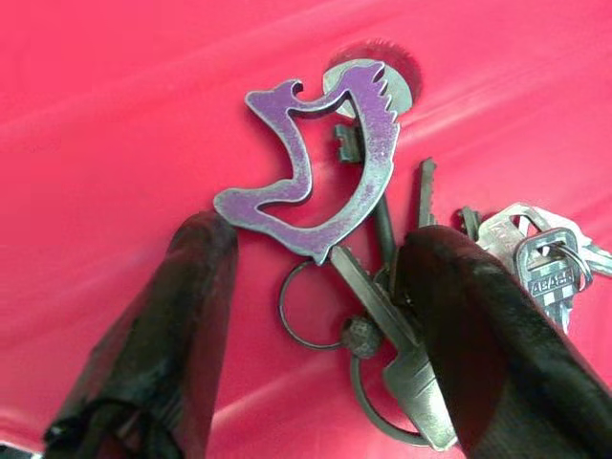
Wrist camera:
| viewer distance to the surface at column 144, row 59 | 12 centimetres |
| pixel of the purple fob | column 316, row 172 |
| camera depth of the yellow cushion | not in frame |
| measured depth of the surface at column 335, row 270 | 10 centimetres |
